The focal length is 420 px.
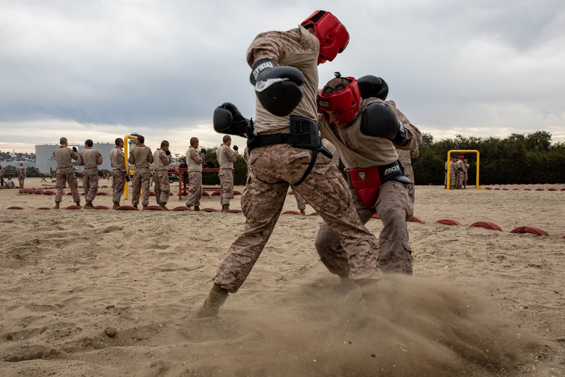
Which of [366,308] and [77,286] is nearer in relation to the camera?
[366,308]

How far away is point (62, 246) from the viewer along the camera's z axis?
17.7 ft

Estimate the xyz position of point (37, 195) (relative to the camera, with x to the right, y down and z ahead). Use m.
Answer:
(-9.99, 0.28, 17.11)

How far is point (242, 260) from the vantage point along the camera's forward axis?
2.88 m

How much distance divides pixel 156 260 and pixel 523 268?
13.0 feet

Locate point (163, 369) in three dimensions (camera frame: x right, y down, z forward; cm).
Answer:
(-64, 97, 226)

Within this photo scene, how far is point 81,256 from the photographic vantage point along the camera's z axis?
5047 mm

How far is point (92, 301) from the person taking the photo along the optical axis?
3.44m

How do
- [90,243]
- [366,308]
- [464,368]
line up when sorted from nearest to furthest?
[464,368], [366,308], [90,243]

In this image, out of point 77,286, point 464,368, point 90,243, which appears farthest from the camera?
point 90,243

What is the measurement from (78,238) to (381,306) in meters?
4.67

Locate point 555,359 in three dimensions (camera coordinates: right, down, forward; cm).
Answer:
(152, 95, 234)

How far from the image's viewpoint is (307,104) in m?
2.69

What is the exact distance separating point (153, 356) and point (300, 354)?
2.79 ft

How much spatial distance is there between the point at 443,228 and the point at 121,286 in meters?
5.12

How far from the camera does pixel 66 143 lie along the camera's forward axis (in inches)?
472

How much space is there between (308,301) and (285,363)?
1.17 metres

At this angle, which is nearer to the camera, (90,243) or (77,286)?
(77,286)

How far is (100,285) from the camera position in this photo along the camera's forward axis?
3939mm

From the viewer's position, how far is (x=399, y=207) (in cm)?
326

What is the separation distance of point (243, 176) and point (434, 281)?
1886cm

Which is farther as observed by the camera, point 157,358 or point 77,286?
point 77,286

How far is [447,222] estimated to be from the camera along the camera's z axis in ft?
24.1
